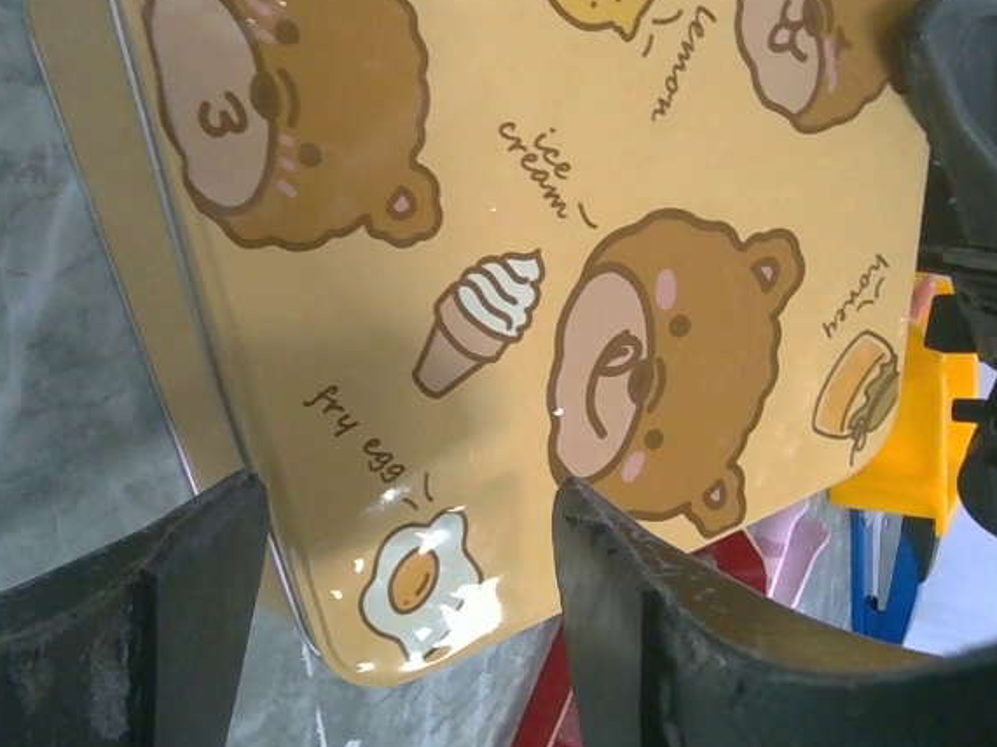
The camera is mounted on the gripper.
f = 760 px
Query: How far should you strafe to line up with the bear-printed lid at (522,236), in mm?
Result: right: 23
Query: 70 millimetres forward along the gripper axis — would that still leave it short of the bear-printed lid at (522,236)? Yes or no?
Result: no
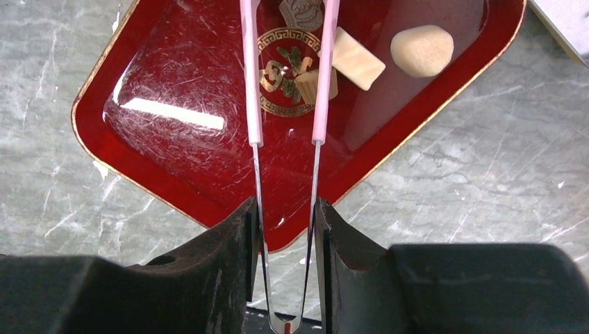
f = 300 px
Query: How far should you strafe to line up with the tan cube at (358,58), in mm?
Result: right: 39
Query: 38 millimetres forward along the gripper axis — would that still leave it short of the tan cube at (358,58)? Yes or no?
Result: yes
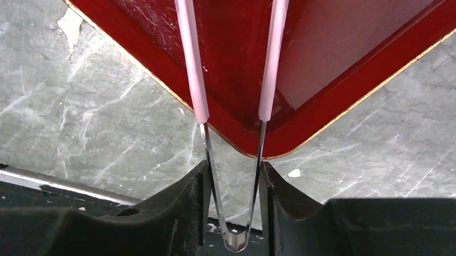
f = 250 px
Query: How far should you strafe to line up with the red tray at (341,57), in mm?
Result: right: 66
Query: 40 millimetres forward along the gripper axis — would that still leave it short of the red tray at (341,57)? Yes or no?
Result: yes
